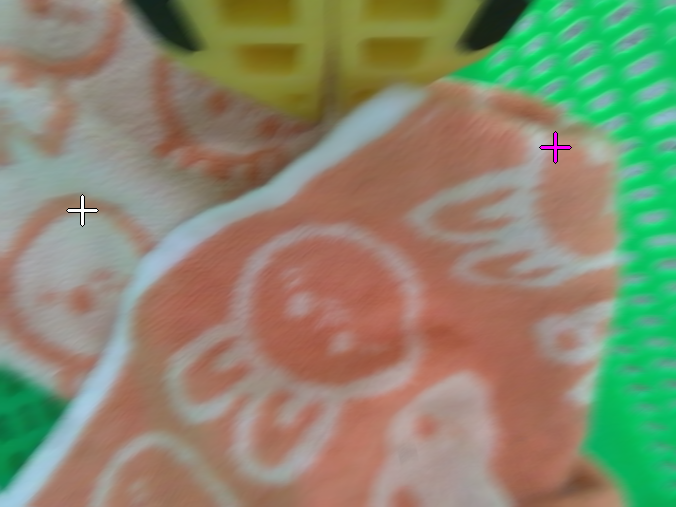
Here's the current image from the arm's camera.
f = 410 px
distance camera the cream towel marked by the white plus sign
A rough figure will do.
9 centimeters
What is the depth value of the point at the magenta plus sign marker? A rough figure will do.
7 centimeters
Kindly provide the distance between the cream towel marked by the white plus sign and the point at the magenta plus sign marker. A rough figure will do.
10 centimeters
